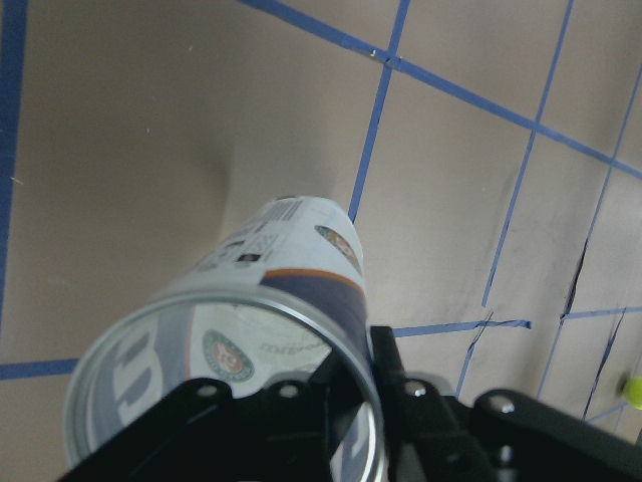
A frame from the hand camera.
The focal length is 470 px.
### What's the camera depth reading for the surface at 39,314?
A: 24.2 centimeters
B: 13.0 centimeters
A: 24.2 centimeters

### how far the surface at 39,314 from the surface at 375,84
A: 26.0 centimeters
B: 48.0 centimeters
A: 26.0 centimeters

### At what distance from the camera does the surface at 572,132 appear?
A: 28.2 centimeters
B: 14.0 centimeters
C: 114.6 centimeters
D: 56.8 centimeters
D: 56.8 centimeters

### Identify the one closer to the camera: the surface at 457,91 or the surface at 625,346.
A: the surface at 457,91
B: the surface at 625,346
A: the surface at 457,91

